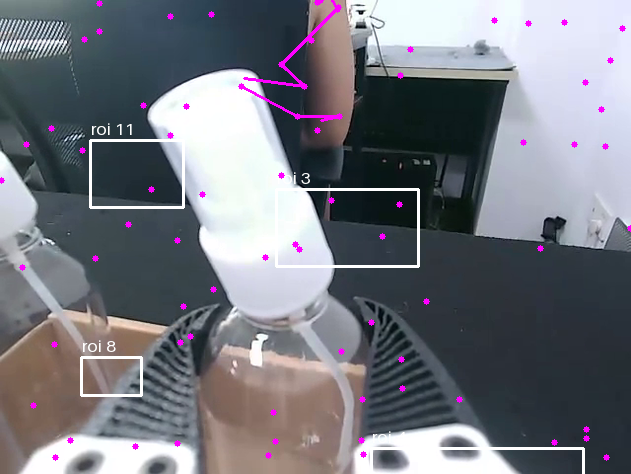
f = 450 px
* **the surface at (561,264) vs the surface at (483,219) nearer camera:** surface at (561,264)
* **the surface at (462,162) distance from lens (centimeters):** 143.9
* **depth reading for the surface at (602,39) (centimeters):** 109.5
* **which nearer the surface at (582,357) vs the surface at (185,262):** surface at (582,357)
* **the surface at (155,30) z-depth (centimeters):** 51.0
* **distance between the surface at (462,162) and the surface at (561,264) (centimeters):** 122.2
